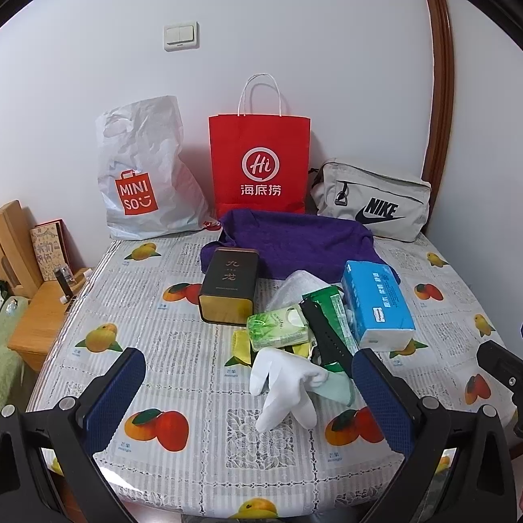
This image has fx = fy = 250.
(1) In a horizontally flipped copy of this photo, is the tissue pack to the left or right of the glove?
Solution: left
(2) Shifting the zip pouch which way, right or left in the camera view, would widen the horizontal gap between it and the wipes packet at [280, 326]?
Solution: right
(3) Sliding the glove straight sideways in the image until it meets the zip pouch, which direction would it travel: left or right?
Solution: right
